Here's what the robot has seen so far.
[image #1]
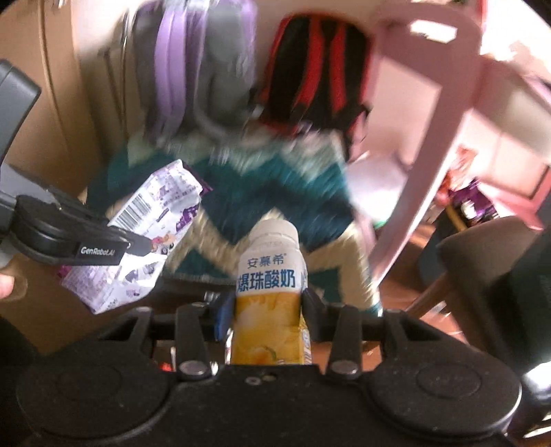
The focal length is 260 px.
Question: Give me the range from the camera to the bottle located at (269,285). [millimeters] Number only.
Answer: 124

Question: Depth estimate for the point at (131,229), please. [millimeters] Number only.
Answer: 192

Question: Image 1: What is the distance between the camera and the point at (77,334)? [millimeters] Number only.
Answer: 621

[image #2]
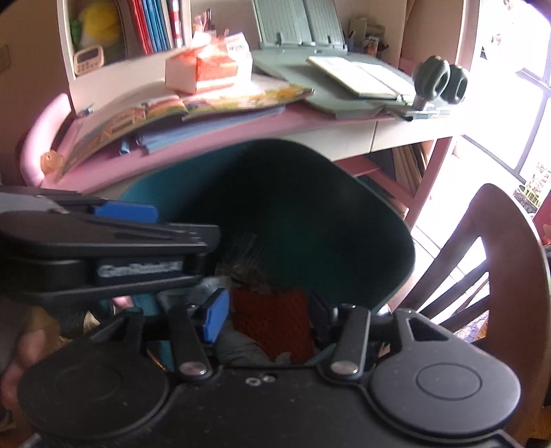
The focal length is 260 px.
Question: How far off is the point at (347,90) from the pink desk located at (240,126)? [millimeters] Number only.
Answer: 234

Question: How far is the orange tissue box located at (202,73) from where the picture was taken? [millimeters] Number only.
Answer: 320

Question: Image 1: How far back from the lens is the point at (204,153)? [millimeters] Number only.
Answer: 596

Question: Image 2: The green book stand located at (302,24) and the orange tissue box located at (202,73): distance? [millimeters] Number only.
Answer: 501

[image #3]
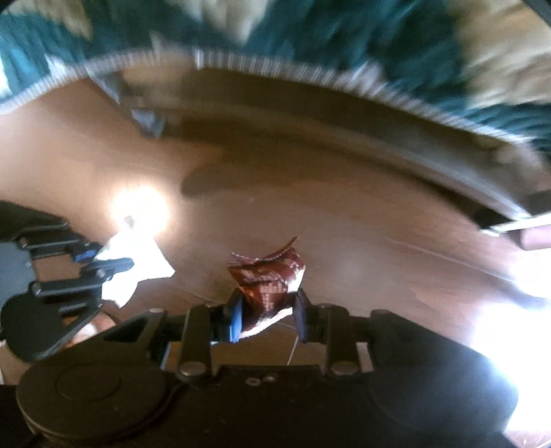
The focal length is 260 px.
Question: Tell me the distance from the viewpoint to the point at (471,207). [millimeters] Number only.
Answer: 313

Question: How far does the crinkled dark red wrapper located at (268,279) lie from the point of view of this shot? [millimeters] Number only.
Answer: 121

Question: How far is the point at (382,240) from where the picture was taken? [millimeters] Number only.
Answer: 321

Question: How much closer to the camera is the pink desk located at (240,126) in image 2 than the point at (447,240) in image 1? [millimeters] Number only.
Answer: 49

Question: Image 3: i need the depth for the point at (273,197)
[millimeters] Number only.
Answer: 339

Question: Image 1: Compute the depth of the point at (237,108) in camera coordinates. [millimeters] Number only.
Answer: 618

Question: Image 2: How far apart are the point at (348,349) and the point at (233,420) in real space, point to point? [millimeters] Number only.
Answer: 37

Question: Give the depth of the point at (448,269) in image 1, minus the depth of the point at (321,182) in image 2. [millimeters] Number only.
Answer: 58

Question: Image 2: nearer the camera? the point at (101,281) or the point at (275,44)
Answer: point at (101,281)

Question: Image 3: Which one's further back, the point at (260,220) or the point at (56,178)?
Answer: point at (56,178)

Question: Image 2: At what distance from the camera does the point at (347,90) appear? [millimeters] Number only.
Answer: 403

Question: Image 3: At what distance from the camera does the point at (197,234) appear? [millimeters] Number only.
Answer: 341

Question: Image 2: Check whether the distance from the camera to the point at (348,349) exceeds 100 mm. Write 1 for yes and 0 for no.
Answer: 0

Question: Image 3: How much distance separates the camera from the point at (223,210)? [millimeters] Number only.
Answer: 342

